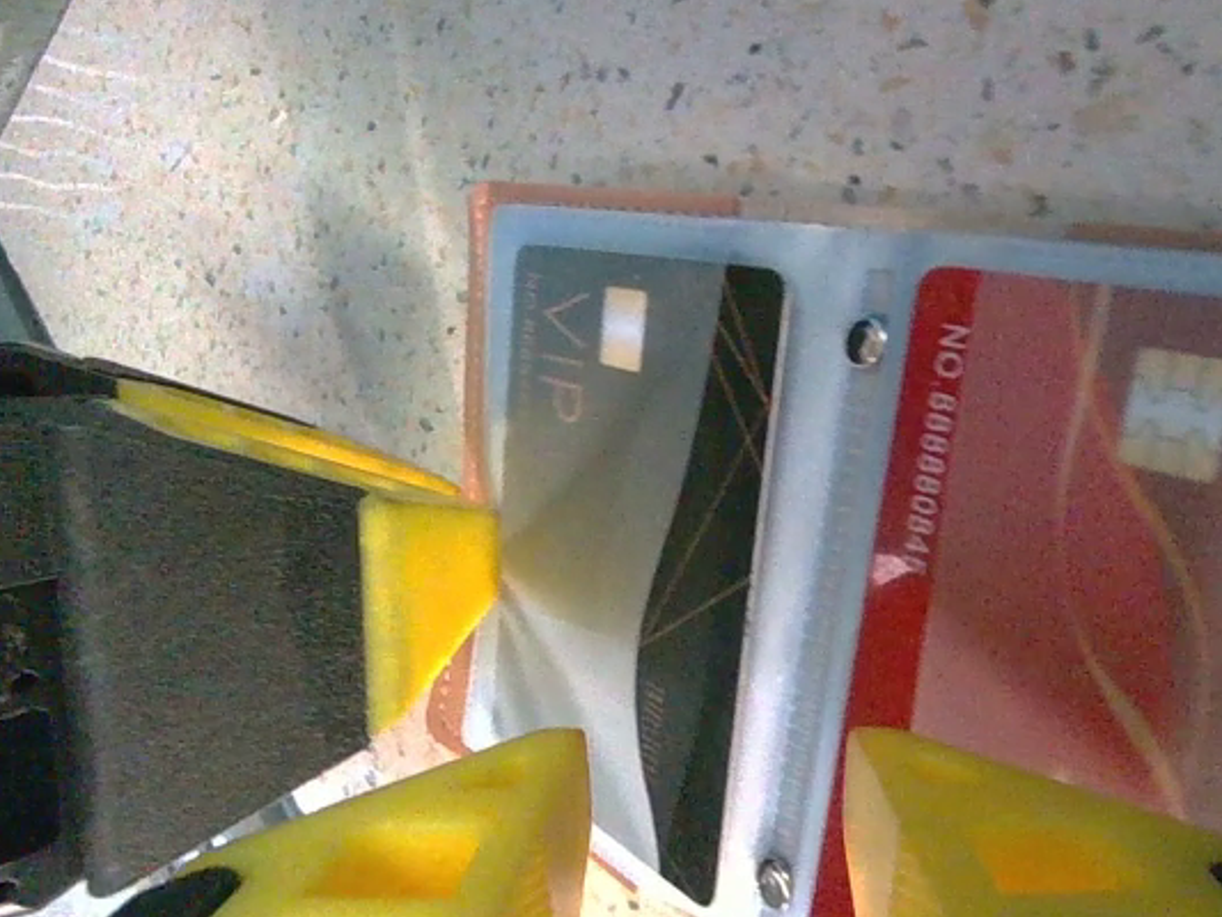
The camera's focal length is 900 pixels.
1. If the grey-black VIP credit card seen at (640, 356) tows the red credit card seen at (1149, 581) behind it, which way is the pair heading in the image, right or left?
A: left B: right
A
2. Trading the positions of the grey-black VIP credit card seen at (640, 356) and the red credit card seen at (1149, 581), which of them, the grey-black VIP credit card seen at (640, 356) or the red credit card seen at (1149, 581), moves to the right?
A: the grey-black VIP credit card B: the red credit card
A
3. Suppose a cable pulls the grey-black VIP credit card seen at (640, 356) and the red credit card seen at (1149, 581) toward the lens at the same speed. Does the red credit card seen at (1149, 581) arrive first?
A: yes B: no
A
